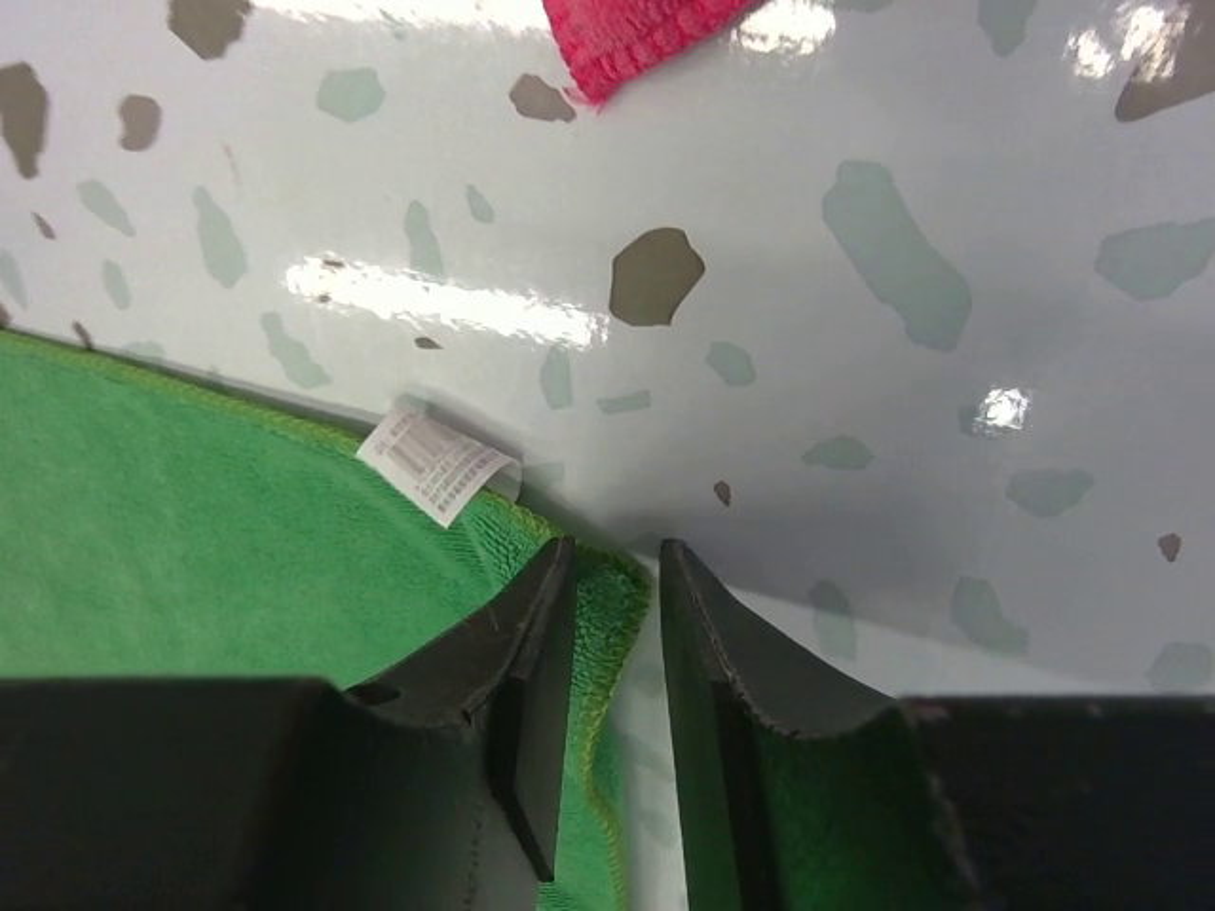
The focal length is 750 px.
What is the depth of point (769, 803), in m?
0.051
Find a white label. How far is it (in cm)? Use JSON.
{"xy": [441, 462], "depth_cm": 15.0}
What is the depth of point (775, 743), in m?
0.047
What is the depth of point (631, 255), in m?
0.125
